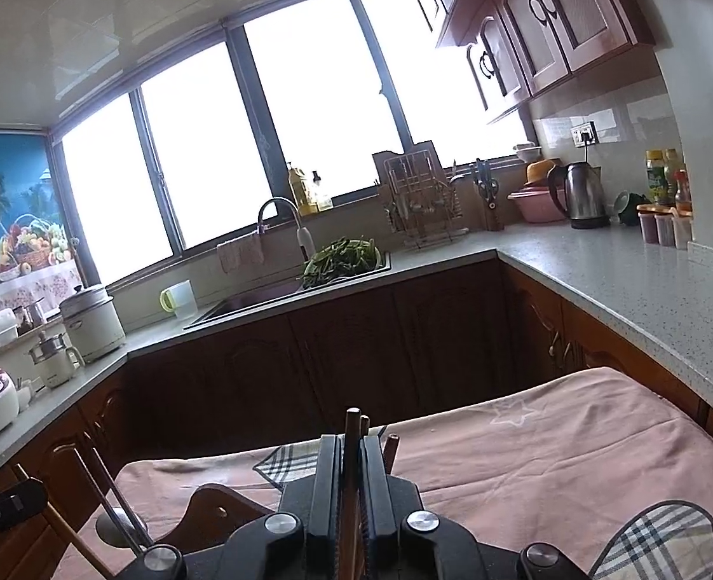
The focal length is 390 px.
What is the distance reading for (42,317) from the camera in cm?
149.7

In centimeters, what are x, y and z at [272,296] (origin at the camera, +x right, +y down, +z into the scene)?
(-33.9, 2.1, 156.1)

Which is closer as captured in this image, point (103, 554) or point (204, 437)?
point (103, 554)

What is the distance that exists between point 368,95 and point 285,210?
0.738 m

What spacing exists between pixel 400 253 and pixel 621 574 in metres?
1.420

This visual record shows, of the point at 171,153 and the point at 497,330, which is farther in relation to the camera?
the point at 171,153

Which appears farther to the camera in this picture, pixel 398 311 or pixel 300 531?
pixel 398 311

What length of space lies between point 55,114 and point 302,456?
2618mm

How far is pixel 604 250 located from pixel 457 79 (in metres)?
1.294

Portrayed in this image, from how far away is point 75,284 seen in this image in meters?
1.926

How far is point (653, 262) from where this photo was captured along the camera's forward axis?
662mm

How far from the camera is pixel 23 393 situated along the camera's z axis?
1010 millimetres

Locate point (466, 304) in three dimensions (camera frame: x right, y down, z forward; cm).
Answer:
(35.5, 4.1, 123.0)

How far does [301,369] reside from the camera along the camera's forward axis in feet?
4.352

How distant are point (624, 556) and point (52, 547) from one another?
131.6cm

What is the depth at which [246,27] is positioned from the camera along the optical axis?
1754 millimetres

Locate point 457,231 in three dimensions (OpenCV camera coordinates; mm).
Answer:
(412, -245, 1567)

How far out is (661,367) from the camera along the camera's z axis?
0.390 meters

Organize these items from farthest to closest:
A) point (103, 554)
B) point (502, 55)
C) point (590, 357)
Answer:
1. point (502, 55)
2. point (590, 357)
3. point (103, 554)

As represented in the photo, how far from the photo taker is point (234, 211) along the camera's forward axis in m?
1.995

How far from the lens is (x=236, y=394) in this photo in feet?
4.468

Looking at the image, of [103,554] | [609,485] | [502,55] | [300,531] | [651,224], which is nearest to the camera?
[300,531]

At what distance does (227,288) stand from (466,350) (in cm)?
117.2
